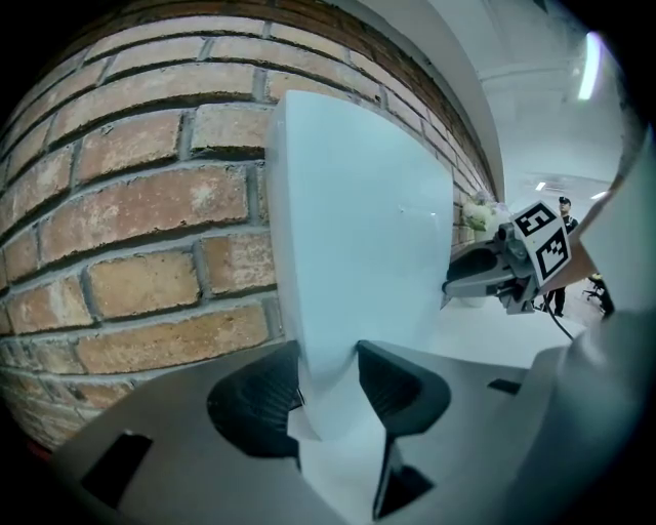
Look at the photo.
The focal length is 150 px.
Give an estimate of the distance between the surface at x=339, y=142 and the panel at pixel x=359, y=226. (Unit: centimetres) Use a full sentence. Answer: Measured in 3D, the distance from the surface at x=339, y=142 to the panel at pixel x=359, y=226 is 5.5 centimetres.
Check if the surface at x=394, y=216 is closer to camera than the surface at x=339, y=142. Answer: No.
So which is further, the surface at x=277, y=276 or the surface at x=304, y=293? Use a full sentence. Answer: Of the surface at x=277, y=276 and the surface at x=304, y=293, the camera is farther from the surface at x=277, y=276.
